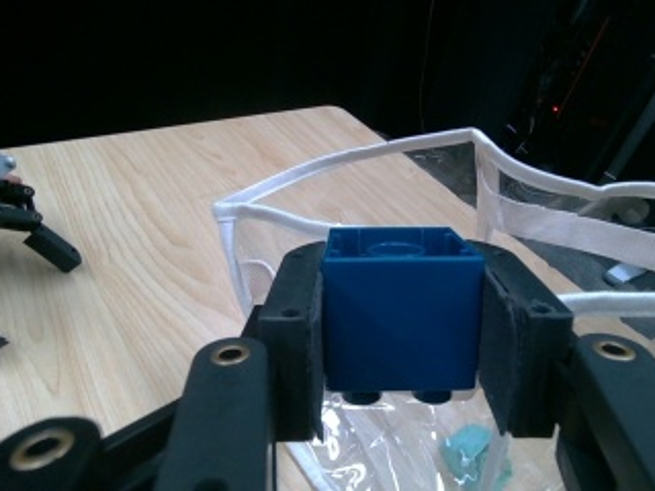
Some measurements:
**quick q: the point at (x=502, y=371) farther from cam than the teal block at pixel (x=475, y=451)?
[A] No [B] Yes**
[A]

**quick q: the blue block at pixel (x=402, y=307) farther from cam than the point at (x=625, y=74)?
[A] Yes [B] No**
[B]

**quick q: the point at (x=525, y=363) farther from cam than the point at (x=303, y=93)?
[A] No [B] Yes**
[A]

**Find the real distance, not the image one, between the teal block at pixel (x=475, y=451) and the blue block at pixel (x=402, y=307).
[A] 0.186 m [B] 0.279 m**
[B]

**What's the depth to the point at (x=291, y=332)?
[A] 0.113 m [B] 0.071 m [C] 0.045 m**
[B]

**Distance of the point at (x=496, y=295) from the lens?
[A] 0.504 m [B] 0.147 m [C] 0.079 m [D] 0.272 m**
[C]

